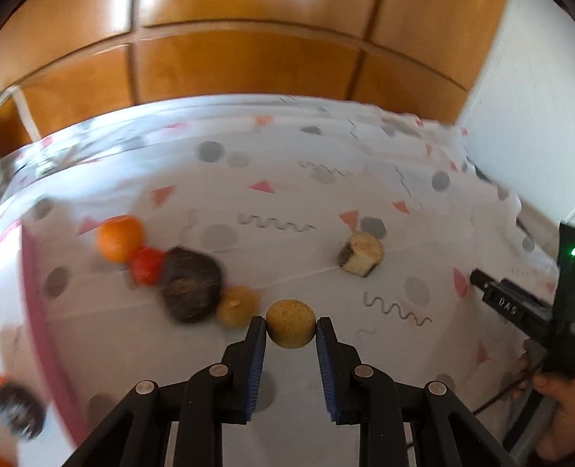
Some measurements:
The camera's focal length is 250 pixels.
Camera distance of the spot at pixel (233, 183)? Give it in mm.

248 mm or so.

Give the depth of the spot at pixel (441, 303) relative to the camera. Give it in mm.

Maybe 192 mm.

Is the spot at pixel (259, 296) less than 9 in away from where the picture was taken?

yes

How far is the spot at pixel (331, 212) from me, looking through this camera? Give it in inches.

9.6 in.

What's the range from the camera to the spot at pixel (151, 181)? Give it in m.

0.230 m, roughly.

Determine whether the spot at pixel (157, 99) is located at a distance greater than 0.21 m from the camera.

yes

